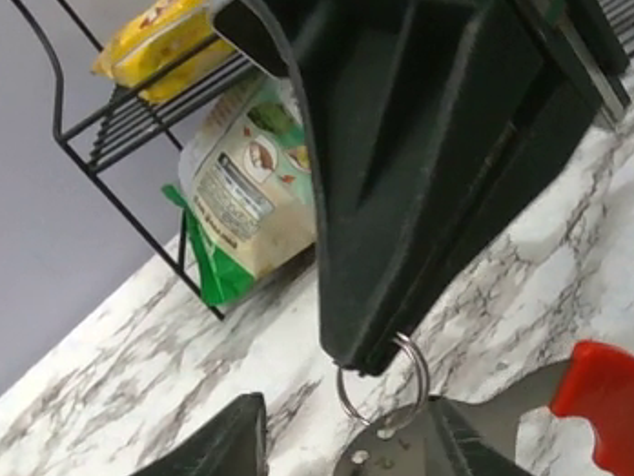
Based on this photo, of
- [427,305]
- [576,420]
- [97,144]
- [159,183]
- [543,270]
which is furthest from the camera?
[159,183]

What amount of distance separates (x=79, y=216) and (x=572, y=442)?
51.3 cm

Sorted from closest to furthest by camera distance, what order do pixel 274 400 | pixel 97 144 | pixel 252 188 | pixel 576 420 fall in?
1. pixel 576 420
2. pixel 274 400
3. pixel 252 188
4. pixel 97 144

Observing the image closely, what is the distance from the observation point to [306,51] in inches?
7.37

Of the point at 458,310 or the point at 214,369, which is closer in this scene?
the point at 458,310

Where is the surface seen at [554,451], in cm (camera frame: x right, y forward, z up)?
(10.4, 29.8, -9.3)

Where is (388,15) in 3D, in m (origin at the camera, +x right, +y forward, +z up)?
(0.017, 0.172, 0.051)

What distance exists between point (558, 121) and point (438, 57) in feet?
0.103

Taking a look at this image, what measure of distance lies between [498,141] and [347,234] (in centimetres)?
3.9

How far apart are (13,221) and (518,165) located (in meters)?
0.579

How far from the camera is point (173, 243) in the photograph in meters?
0.701

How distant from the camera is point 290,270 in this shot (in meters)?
0.539

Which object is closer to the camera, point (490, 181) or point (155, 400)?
point (490, 181)

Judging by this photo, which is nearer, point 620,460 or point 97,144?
point 620,460

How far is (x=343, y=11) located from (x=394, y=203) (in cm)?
5.7

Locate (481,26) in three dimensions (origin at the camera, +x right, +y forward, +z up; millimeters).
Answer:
(32, 141, 41)

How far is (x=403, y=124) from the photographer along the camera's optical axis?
0.164 m

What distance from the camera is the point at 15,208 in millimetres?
649

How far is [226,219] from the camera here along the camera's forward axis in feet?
1.587

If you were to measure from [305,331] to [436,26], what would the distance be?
1.084ft

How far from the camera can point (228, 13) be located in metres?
0.262

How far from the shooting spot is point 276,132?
1.607ft

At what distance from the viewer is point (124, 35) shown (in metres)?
0.569
